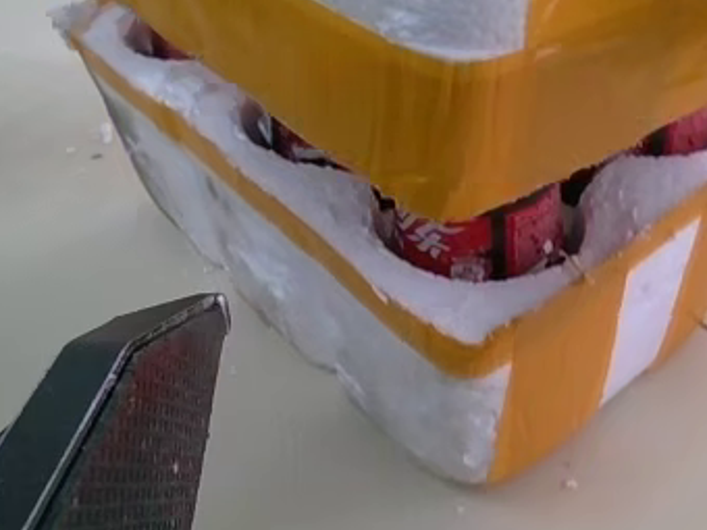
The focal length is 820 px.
The camera is separated from the spot at pixel (138,337) by 8.2 cm.
The estimated depth of the spot at pixel (181,441) from the camera is 8.6 cm.
Subtracting the depth of the spot at pixel (57,449) from that of the spot at pixel (290,175) gives 19.7 cm.
The range from the camera to the spot at pixel (412,256) is 23.6 cm.
Of the spot at pixel (196,348) and the spot at pixel (109,479), the one sitting further away is the spot at pixel (196,348).
